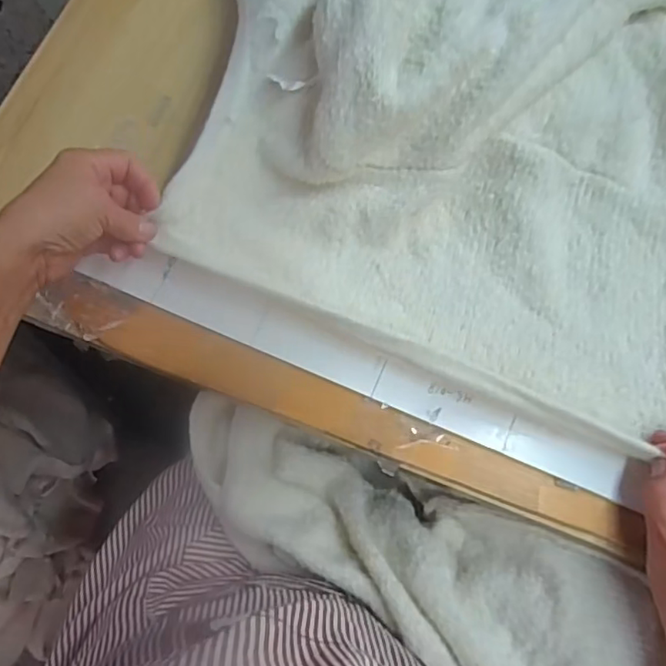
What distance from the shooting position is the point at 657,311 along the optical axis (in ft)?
1.592

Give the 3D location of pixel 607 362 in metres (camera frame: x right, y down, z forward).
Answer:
(0.191, 0.024, 0.461)

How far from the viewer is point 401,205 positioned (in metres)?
0.469

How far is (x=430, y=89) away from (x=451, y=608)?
36.9 cm

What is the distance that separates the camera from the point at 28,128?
49.7cm

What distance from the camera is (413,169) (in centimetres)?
46.7

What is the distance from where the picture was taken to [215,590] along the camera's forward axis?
0.426 m

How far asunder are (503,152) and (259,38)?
209 mm

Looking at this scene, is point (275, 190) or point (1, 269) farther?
point (275, 190)

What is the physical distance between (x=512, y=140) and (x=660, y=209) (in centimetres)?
12.7

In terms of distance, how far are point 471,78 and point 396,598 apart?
0.381 m

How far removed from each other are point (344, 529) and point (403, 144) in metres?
0.311

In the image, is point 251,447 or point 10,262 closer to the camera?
point 10,262

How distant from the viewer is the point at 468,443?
439 mm

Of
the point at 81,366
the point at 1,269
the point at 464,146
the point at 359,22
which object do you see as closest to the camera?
the point at 1,269

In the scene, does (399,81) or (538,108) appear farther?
(538,108)

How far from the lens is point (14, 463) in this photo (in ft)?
2.782

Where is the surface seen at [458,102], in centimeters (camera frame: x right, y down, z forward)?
(8.3, -16.1, 44.9)

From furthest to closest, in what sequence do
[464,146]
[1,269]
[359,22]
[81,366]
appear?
1. [81,366]
2. [464,146]
3. [359,22]
4. [1,269]

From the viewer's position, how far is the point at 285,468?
0.514 metres

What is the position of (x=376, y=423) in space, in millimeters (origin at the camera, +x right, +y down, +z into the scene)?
(28, 68, 441)

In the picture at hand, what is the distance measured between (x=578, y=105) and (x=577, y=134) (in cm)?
2.1

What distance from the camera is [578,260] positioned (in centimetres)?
49.6
